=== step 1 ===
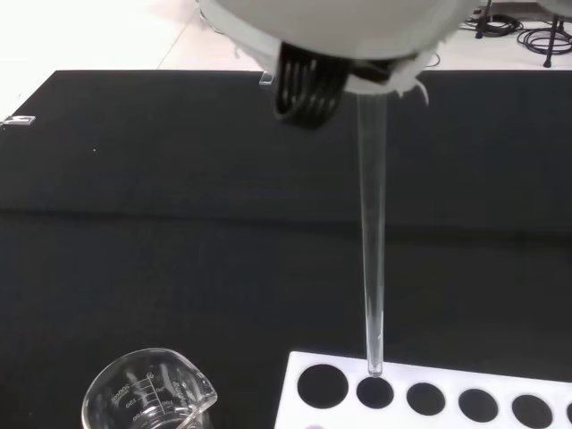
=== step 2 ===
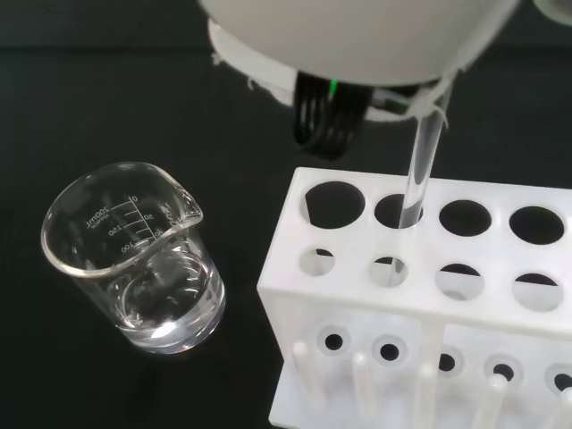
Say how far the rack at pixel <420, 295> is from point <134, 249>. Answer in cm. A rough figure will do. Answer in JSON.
{"estimate_cm": 18}
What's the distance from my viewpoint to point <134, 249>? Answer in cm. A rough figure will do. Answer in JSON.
{"estimate_cm": 33}
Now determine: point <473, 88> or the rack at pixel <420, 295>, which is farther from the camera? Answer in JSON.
{"estimate": "point <473, 88>"}
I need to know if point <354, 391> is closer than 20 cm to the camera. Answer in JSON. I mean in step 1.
{"estimate": false}
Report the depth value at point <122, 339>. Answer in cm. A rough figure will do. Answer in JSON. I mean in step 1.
{"estimate_cm": 47}
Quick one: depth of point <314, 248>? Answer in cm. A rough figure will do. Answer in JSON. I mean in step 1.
{"estimate_cm": 53}
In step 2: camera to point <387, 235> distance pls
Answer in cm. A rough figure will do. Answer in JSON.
{"estimate_cm": 24}
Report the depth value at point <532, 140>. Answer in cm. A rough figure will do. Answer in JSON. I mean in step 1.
{"estimate_cm": 64}
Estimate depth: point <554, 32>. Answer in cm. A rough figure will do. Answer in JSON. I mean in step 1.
{"estimate_cm": 244}
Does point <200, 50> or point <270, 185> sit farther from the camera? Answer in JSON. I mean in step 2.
{"estimate": "point <200, 50>"}
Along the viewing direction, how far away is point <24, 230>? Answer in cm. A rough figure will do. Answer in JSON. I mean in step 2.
{"estimate_cm": 40}
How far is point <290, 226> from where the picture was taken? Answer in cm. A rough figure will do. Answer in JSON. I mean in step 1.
{"estimate_cm": 56}
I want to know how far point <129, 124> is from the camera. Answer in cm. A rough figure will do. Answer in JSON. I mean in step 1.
{"estimate_cm": 74}
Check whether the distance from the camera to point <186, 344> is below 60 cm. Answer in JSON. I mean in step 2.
{"estimate": true}
